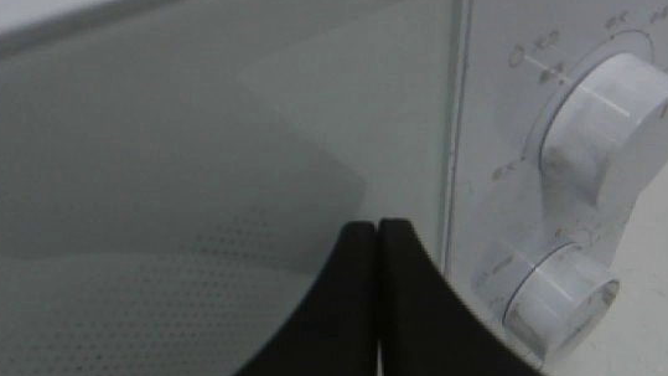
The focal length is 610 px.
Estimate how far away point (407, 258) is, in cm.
10.0
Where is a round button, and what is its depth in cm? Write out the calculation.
Position in the image: (616, 130)
Edge pixels: (577, 192), (655, 67)
Size in pixels = sqrt((655 - 577)^2 + (192 - 67)^2) = 147 px
Physical size: about 3.5 cm
Distance = focal length * physical size / size in pixels = 610 * 3.5 / 147 = 14.5 cm
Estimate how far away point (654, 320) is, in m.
0.324
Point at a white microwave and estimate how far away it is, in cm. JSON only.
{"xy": [242, 60], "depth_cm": 9.0}
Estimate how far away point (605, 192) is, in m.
0.148
